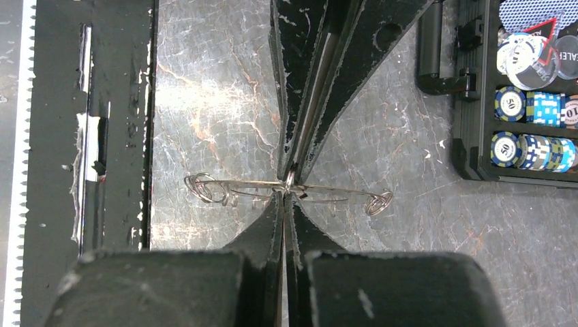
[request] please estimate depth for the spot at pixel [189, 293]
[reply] Roughly 0.03 meters from the viewpoint.
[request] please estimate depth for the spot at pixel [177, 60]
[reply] Roughly 0.33 meters from the viewpoint.
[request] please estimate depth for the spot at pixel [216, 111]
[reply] Roughly 0.33 meters from the viewpoint.
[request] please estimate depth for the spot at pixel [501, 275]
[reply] Roughly 0.38 meters from the viewpoint.
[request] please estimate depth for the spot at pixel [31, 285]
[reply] Roughly 0.30 meters from the viewpoint.
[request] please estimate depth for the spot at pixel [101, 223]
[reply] Roughly 0.31 meters from the viewpoint.
